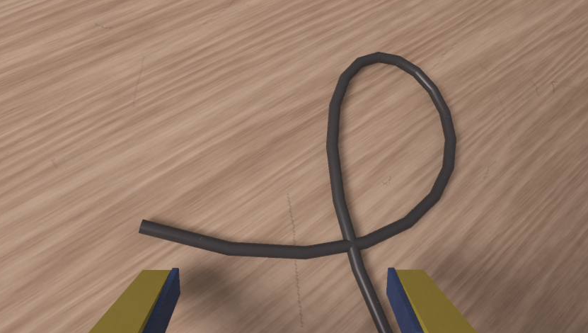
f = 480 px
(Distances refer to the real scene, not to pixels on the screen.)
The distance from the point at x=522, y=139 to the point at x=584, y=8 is 9.9 cm.
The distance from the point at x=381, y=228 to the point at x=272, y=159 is 4.3 cm.
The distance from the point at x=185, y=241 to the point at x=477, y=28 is 16.1 cm.
